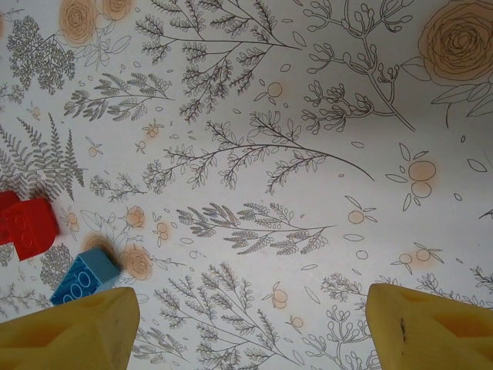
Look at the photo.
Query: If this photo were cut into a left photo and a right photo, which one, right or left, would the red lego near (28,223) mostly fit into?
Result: left
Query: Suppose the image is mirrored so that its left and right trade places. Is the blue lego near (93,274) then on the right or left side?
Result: right
